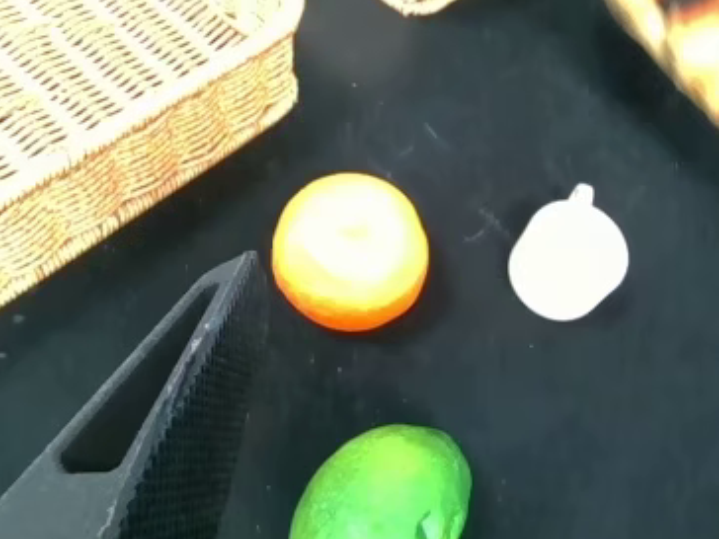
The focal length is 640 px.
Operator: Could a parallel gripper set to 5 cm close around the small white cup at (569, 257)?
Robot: nope
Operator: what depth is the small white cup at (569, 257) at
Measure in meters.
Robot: approximately 0.321 m
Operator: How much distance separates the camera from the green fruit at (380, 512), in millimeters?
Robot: approximately 233 mm
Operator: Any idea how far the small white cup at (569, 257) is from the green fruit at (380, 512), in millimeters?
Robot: approximately 156 mm
